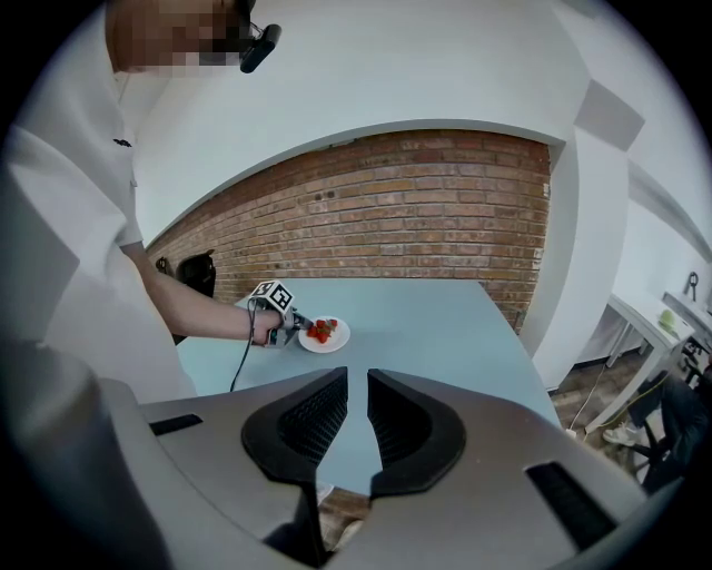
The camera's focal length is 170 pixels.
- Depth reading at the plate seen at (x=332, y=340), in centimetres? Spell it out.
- forty-seven centimetres
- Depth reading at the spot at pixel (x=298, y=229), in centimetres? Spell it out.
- eighty-nine centimetres
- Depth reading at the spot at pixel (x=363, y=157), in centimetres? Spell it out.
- sixty-five centimetres
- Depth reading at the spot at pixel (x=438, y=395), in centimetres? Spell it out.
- seven centimetres
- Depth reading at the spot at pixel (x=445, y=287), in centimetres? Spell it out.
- sixty-nine centimetres
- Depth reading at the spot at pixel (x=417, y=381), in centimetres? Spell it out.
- nine centimetres
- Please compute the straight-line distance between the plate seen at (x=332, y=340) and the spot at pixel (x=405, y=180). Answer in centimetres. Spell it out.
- seventy centimetres
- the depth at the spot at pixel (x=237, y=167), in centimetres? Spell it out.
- sixty-eight centimetres
